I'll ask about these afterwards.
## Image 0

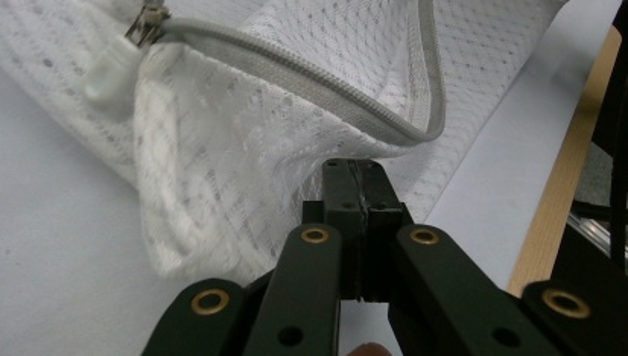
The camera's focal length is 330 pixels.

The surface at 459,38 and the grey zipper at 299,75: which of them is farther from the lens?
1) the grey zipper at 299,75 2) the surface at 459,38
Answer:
2) the surface at 459,38
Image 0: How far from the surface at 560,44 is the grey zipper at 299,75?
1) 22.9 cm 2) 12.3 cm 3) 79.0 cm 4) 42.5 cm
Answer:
1) 22.9 cm
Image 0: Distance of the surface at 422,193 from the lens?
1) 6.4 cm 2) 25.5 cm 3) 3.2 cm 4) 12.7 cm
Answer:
4) 12.7 cm
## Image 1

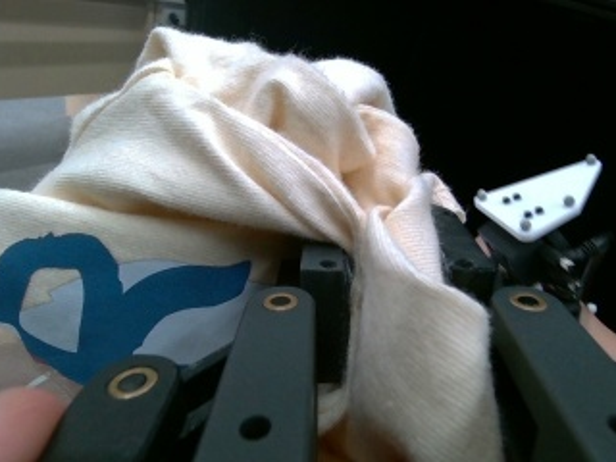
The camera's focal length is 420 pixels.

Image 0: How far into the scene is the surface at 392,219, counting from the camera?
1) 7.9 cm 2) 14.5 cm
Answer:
1) 7.9 cm
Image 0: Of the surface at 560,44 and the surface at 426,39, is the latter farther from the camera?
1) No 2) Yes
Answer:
1) No
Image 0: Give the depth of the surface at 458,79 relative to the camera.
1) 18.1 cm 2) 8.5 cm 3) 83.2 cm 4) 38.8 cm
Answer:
1) 18.1 cm
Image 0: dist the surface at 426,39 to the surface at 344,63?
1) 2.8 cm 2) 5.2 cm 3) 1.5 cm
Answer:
2) 5.2 cm
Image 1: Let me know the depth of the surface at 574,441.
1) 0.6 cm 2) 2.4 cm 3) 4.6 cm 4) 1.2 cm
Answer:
3) 4.6 cm
